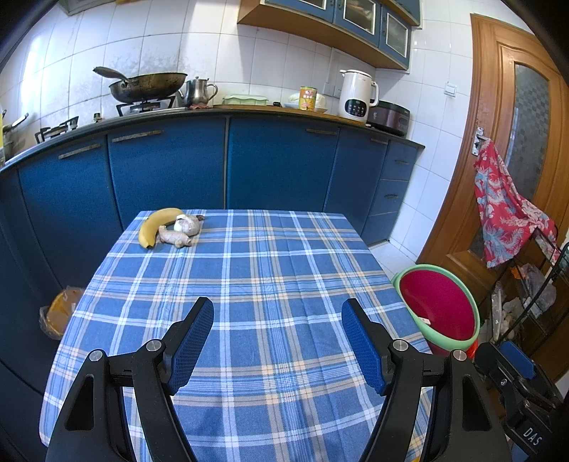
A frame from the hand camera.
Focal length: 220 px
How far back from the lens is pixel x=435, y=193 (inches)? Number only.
45.3
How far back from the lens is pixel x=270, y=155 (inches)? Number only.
28.9
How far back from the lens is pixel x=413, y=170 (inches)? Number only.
49.1
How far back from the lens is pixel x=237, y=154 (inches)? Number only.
26.6
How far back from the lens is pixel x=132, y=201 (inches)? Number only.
22.6
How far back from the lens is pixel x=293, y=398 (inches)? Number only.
7.8
